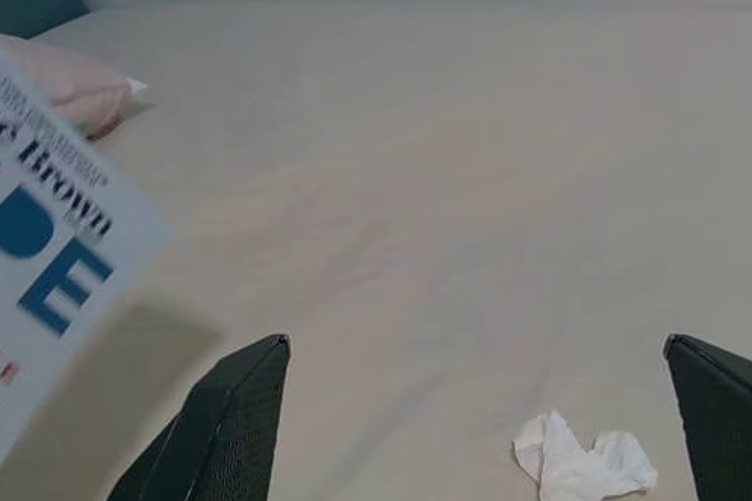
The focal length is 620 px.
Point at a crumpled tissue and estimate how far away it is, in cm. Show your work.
Position in the image: (584, 469)
Edge pixels: (529, 476), (635, 437)
Apparent size = √((635 - 529)² + (476 - 437)²) = 113 px
Real size ≈ 5.8 cm
Depth = focal length × real size / apparent size = 620 × 5.8 / 113 = 31.8 cm
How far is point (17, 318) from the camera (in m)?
0.239
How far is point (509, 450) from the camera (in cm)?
32.8
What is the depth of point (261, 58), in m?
0.812
